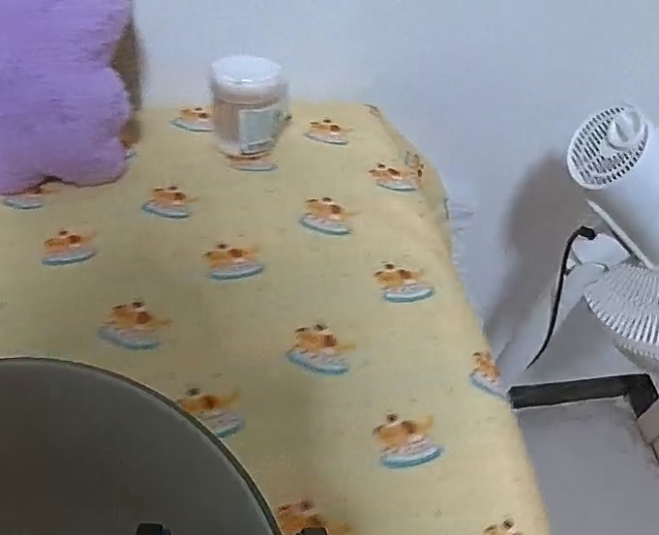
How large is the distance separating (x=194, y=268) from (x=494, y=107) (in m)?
0.395

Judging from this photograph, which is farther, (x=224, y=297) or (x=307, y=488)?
(x=224, y=297)

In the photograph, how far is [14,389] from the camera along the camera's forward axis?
0.116 meters

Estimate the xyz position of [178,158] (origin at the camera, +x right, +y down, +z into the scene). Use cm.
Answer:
(-11.9, -9.2, 47.2)

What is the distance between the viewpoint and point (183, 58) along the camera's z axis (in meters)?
0.503

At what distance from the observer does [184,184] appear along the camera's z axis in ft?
1.475

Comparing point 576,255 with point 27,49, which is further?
point 576,255

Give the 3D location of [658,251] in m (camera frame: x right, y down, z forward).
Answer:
(0.325, -0.032, 0.526)

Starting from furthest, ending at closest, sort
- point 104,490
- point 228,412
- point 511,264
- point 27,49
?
point 511,264
point 27,49
point 228,412
point 104,490

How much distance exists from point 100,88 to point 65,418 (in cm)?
34.0

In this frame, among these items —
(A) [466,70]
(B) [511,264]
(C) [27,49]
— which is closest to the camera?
(C) [27,49]

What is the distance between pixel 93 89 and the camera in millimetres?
392

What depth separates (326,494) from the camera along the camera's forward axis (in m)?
0.298

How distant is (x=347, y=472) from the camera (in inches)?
12.18

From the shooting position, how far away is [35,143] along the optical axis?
0.392 m

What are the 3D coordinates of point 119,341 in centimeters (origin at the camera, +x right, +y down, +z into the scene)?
(-12.7, 4.3, 34.5)

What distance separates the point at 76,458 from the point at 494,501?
260 millimetres

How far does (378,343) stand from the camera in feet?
1.220

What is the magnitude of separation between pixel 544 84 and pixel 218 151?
0.364 metres

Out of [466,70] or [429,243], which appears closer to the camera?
[429,243]

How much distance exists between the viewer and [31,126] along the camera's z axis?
38.3 centimetres

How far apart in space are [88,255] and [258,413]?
16.8cm
